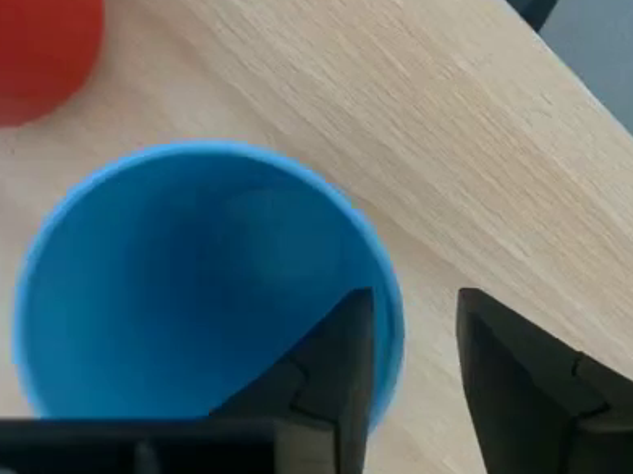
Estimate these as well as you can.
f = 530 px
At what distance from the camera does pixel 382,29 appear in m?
~0.199 m
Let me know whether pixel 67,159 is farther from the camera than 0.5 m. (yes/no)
no
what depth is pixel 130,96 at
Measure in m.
~0.210 m
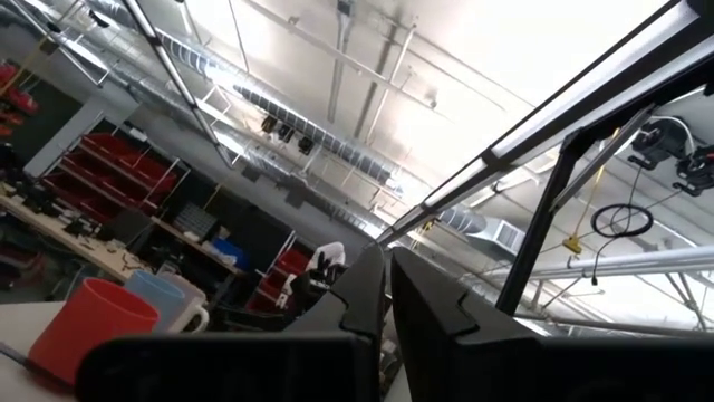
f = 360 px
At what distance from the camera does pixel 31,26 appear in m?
~4.588 m
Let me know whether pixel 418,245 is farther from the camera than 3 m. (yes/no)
yes
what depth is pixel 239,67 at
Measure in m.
~4.059 m
